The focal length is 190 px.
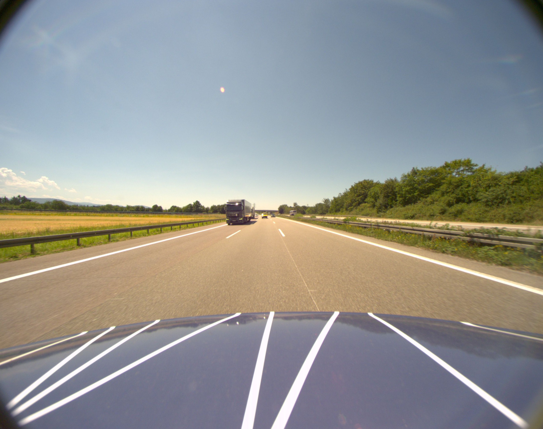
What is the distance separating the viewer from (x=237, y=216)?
92.7ft

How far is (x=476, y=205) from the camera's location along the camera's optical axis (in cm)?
2803

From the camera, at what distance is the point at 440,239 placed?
803 cm

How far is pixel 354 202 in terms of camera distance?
69496 mm

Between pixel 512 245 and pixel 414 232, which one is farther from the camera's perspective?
pixel 414 232

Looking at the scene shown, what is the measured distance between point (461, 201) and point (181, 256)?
42101 mm

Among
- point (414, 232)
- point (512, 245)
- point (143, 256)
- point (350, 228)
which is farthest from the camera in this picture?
point (350, 228)

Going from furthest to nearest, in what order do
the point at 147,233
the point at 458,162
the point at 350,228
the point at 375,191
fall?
the point at 375,191
the point at 458,162
the point at 147,233
the point at 350,228

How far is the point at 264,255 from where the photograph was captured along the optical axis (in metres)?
7.60

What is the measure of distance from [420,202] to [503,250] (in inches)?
1679

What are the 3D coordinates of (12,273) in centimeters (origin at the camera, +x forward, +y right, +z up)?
(597, -814, -178)

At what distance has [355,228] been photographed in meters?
16.0

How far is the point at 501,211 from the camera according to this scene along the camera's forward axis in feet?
79.5

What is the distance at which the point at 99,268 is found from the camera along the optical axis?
6370mm

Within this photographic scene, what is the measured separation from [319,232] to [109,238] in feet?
53.0

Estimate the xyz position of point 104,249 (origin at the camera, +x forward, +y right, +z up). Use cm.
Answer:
(1007, -886, -172)

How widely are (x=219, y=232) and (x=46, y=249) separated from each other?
10.5 m

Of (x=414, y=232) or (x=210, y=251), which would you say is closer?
(x=210, y=251)

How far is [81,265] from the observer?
7.01 m

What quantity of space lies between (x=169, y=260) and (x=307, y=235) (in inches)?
359

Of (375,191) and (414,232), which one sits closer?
(414,232)

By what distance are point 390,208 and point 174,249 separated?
5135 centimetres

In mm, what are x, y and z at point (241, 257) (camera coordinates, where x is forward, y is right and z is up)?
(7377, -1213, -1580)
